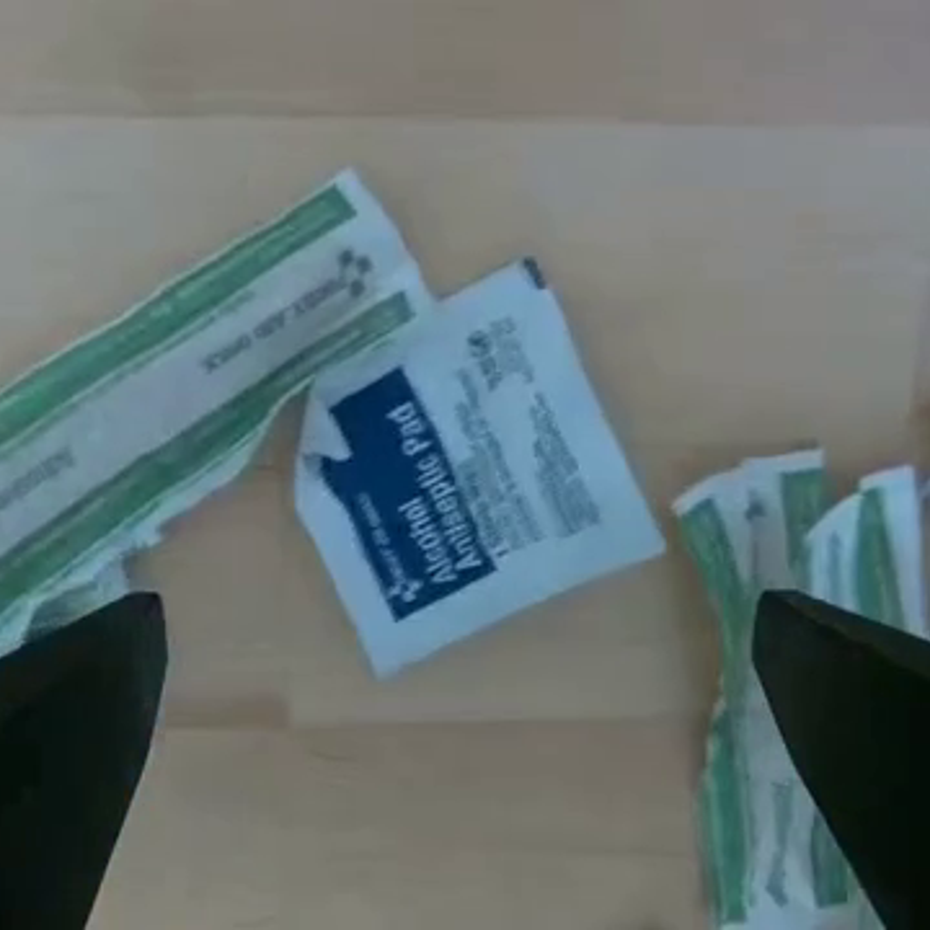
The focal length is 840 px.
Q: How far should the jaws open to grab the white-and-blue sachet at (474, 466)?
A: About 1.9in, judging by the image.
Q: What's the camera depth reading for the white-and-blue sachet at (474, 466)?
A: 5.0in.
